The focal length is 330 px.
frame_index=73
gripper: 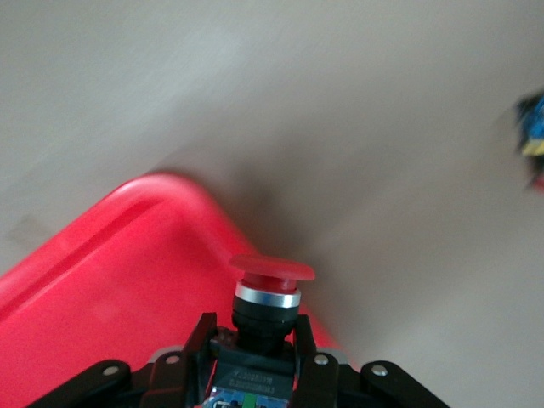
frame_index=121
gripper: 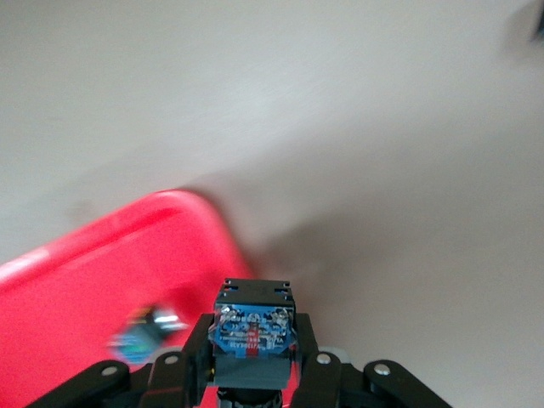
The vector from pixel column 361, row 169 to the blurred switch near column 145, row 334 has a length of 224 mm.
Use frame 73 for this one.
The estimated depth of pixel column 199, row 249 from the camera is 240 mm.
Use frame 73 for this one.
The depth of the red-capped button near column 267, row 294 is 136 mm.
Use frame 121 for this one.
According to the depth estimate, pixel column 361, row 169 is 268 mm from the camera.
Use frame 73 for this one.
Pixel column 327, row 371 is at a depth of 108 mm.
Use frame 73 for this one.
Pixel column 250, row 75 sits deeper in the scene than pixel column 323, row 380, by 115 mm.
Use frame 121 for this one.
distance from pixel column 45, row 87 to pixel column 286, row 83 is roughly 194 mm
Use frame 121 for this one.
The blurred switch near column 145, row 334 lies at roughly 272 mm from the camera.
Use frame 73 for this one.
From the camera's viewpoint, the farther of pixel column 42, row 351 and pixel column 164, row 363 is pixel column 42, row 351.
